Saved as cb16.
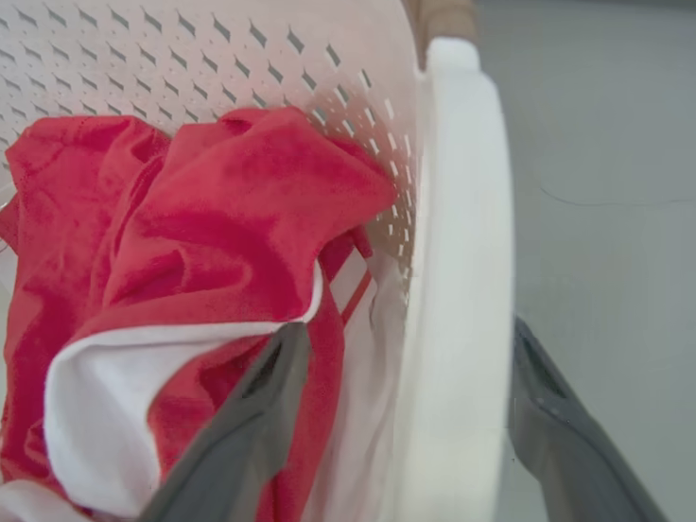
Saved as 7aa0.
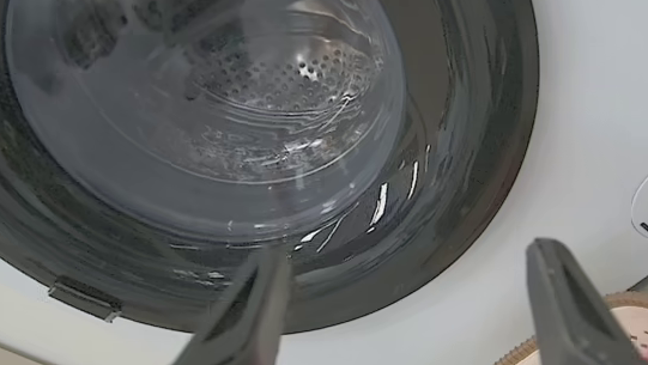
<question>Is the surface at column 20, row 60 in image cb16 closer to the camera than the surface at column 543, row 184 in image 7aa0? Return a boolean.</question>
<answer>true</answer>
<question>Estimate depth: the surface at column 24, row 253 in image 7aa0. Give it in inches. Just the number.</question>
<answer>22.9</answer>
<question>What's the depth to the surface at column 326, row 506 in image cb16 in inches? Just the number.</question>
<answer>6.5</answer>
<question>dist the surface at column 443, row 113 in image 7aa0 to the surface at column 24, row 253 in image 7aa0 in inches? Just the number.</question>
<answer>16.0</answer>
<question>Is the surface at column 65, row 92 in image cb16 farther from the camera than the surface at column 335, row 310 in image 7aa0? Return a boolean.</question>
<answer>false</answer>
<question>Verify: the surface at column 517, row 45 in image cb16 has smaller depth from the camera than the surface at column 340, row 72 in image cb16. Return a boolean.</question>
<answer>false</answer>
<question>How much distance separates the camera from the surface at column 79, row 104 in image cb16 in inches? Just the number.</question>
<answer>8.8</answer>
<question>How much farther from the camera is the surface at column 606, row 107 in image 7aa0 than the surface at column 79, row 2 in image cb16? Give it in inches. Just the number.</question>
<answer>12.8</answer>
